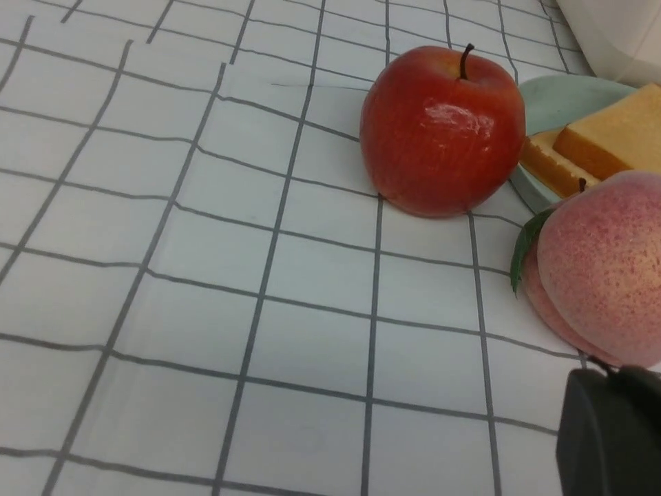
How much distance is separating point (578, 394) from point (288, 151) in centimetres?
23.6

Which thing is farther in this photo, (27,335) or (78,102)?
(78,102)

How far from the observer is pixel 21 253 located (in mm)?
239

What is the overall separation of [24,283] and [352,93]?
0.673 ft

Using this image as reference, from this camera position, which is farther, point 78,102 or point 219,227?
point 78,102

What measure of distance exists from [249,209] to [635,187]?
16.1 centimetres

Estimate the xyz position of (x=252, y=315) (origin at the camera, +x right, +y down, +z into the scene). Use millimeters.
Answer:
(-30, 26, 242)

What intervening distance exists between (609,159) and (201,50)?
238 millimetres

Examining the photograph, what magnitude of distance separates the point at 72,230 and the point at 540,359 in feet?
0.648

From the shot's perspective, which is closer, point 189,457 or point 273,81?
point 189,457

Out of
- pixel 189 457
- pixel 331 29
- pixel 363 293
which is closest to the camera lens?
pixel 189 457

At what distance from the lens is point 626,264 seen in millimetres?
220

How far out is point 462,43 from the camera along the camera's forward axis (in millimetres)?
458

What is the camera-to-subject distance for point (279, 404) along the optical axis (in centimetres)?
21.7

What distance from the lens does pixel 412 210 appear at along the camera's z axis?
0.967 feet

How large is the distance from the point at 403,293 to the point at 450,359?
0.118 ft

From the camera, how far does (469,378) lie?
0.243 meters

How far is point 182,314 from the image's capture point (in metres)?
0.235

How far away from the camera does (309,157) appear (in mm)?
319

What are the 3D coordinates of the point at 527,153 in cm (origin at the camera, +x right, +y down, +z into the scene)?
(11.2, -5.4, 35.1)

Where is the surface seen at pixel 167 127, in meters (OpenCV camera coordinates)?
(-0.079, -0.059, 0.311)

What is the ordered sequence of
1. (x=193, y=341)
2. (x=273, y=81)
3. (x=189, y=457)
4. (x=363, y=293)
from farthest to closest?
(x=273, y=81) → (x=363, y=293) → (x=193, y=341) → (x=189, y=457)

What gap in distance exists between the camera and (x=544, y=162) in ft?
1.124
